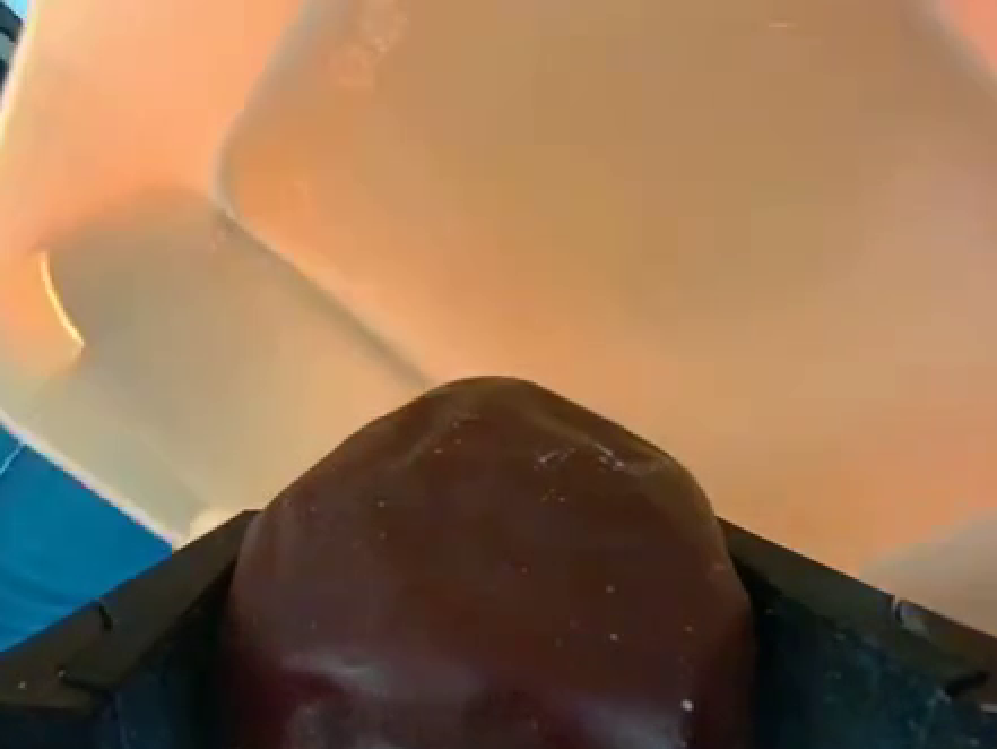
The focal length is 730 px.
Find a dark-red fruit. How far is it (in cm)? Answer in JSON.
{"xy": [484, 612], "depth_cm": 6.9}
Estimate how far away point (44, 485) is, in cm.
36.4
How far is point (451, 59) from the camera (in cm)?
12.9
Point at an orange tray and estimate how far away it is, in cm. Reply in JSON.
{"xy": [616, 204], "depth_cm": 13.4}
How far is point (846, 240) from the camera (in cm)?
12.4
